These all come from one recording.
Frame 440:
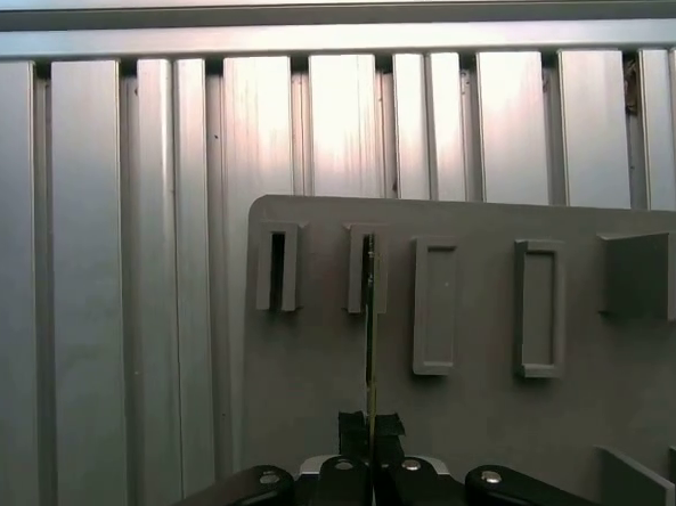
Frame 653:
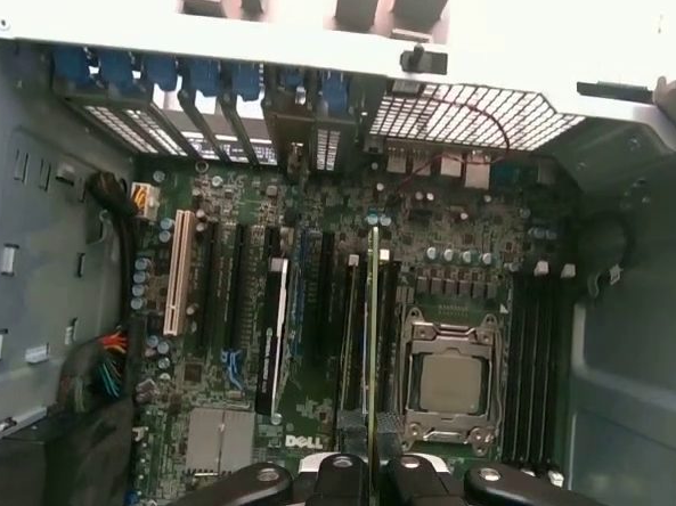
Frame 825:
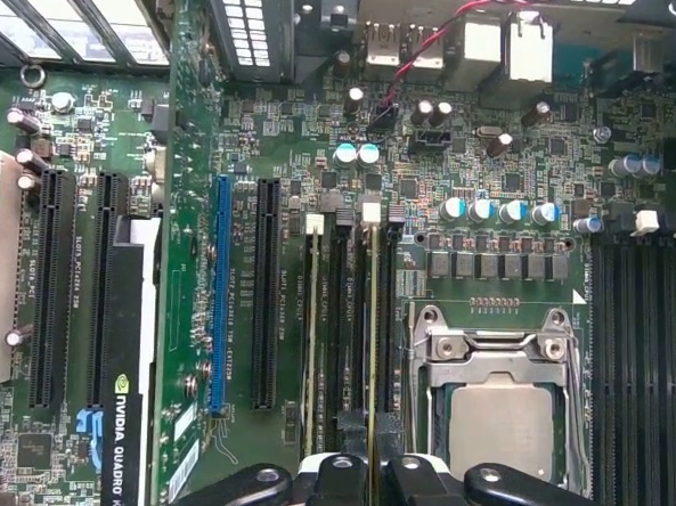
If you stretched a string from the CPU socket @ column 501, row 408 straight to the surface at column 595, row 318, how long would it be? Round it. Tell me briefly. Roughly 6 centimeters in a straight line.
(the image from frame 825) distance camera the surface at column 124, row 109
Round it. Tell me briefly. The depth is 18 centimeters.
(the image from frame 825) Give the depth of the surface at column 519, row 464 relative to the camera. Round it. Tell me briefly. Somewhere near 18 centimeters.
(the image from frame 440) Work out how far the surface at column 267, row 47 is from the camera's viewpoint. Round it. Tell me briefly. Approximately 21 centimeters.
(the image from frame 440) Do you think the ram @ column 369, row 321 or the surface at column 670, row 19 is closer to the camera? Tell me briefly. That would be the ram @ column 369, row 321.
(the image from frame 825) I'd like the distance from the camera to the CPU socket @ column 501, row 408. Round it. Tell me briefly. Approximately 18 centimeters.
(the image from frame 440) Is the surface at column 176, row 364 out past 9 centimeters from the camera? Yes.
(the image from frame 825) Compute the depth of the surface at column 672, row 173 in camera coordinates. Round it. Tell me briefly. Around 20 centimeters.
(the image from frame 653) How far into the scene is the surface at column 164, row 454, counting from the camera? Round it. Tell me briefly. About 31 centimeters.
